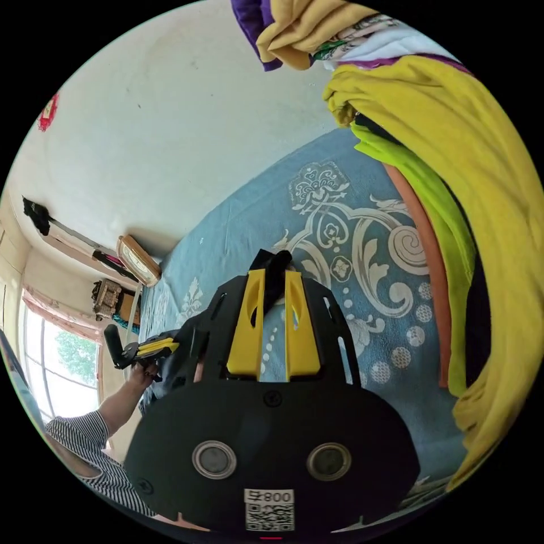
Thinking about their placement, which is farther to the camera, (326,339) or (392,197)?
(392,197)

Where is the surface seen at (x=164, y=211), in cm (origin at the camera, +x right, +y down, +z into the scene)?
(-36.6, -21.7, 42.9)

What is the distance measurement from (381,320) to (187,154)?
1.468ft

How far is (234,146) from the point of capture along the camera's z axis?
262mm

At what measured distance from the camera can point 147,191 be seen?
0.35 meters

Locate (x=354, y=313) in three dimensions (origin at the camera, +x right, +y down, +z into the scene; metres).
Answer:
(0.062, 0.028, 0.115)

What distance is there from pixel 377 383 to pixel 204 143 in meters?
0.45

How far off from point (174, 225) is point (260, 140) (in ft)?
1.38

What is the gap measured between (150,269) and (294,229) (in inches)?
27.86

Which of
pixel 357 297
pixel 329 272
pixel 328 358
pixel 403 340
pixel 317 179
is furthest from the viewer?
pixel 317 179

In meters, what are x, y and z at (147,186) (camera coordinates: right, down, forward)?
(-0.369, -0.263, 0.329)

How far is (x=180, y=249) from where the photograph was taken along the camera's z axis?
1.657ft

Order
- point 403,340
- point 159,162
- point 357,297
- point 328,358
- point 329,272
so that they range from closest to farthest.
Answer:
point 328,358
point 403,340
point 357,297
point 329,272
point 159,162

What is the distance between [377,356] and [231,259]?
9.09 inches

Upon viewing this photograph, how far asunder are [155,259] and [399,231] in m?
0.93

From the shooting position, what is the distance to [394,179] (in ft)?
0.34

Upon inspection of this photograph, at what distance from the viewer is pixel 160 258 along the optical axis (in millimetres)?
694

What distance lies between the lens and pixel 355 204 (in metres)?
0.14

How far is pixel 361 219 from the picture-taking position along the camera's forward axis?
5.30 inches

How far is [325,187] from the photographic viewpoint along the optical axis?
0.582 ft

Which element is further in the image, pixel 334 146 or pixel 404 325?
pixel 334 146

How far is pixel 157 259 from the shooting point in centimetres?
69.4

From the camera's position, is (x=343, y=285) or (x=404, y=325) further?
(x=343, y=285)
